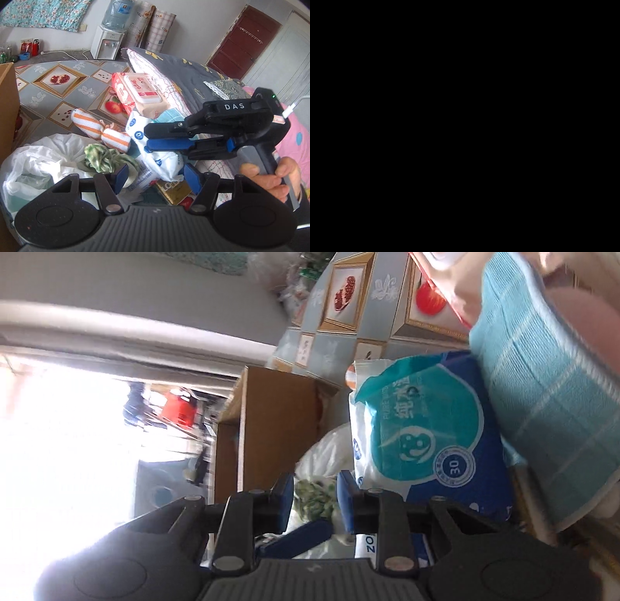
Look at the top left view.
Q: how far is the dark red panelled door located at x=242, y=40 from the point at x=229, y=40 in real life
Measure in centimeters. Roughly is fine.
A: 26
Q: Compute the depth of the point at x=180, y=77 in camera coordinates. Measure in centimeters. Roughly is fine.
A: 54
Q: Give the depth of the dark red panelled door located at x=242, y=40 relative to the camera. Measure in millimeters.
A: 1904
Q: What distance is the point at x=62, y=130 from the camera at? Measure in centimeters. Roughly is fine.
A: 25
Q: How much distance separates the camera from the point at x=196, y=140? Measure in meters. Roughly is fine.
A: 0.20
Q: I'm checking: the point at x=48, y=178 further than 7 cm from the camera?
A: yes
